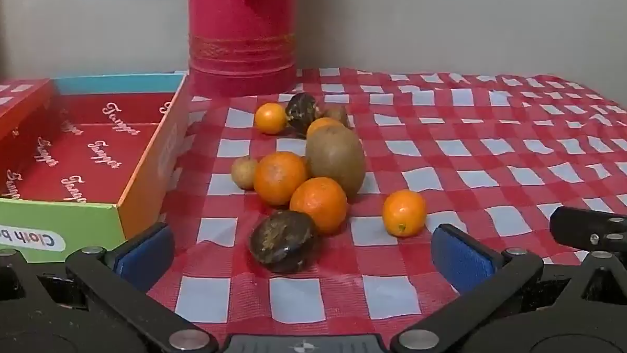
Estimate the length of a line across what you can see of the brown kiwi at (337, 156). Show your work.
Actual size: about 5.0 cm
Edge pixels: (306, 138), (365, 172)
Size in pixels = sqrt((365 - 306)^2 + (172 - 138)^2) = 68 px
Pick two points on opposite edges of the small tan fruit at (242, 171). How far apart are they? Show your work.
Actual size: about 2.6 cm
Edge pixels: (240, 188), (245, 156)
Size in pixels = sqrt((245 - 240)^2 + (188 - 156)^2) = 32 px
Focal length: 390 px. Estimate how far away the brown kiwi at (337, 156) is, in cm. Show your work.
Depth = focal length * actual size / size in pixels = 390 * 5.0 / 68 = 28.7 cm
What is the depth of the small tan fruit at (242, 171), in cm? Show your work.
Depth = focal length * actual size / size in pixels = 390 * 2.6 / 32 = 31.7 cm
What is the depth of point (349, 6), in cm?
60.2
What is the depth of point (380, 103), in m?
0.485
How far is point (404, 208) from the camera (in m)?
0.254
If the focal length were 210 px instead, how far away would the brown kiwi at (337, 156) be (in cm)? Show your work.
Depth = focal length * actual size / size in pixels = 210 * 5.0 / 68 = 15.4 cm
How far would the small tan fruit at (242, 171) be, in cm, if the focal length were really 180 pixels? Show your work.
Depth = focal length * actual size / size in pixels = 180 * 2.6 / 32 = 14.6 cm
